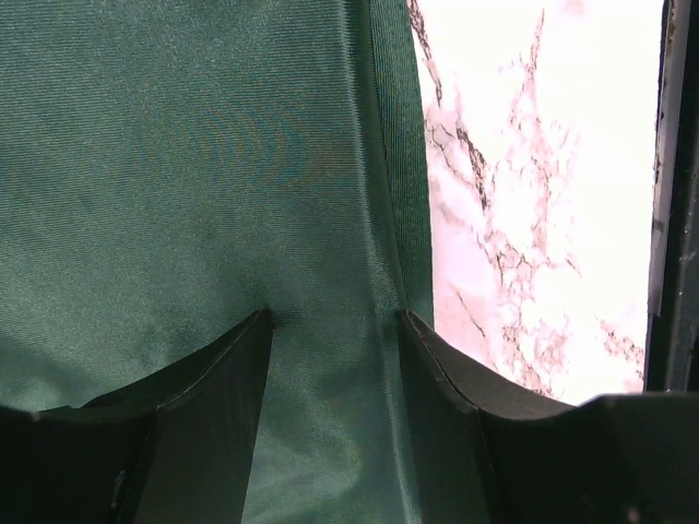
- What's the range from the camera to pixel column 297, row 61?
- About 11.7 cm from the camera.
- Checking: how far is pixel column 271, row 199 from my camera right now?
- Depth: 13.1 cm.
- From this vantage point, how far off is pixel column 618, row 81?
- It's roughly 14.1 cm from the lens.
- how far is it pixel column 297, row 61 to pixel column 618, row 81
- Looks like 10.7 cm.
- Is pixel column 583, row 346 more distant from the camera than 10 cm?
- Yes.
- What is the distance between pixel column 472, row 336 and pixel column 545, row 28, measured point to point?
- It's about 11.2 cm.
